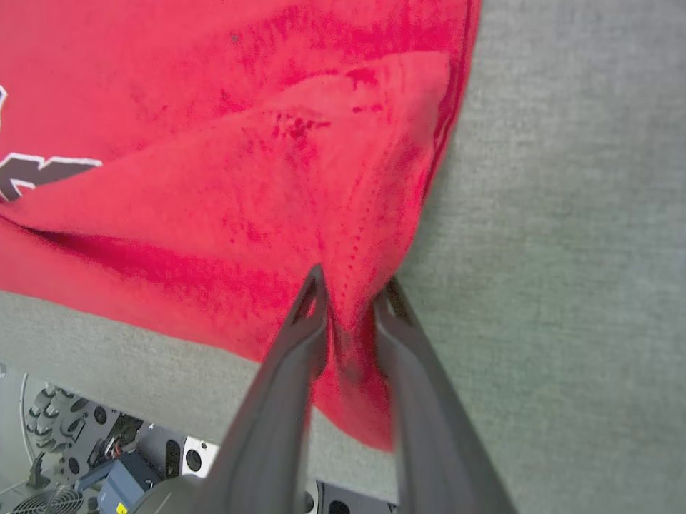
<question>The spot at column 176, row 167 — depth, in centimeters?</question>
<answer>12 cm</answer>
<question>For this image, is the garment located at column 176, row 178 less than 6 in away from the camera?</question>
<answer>yes</answer>
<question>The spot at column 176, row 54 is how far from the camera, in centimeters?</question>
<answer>13 cm</answer>
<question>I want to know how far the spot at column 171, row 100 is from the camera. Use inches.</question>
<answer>5 in</answer>
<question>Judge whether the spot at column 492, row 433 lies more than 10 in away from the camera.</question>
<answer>no</answer>
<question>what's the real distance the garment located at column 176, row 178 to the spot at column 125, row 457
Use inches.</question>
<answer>20 in</answer>
